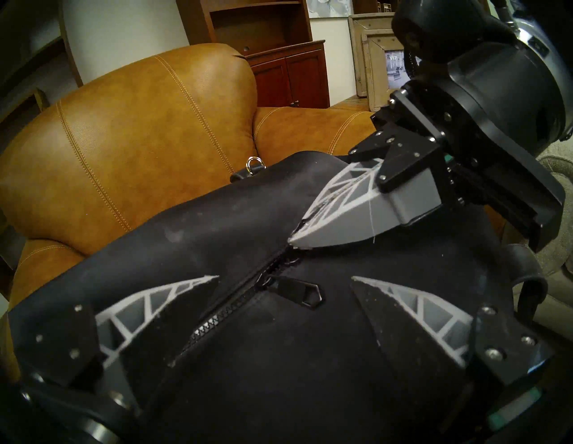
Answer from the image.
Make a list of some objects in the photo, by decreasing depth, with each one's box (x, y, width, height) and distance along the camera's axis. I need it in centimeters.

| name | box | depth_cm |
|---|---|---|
| brown wooden cabinet | [246, 41, 84, 67] | 146.1 |
| brown wooden cabinet | [176, 0, 136, 55] | 140.4 |
| wooden picture frame | [348, 13, 46, 84] | 69.6 |
| wooden picture frame | [361, 29, 43, 83] | 56.7 |
| brown leather armchair | [0, 44, 373, 264] | 45.1 |

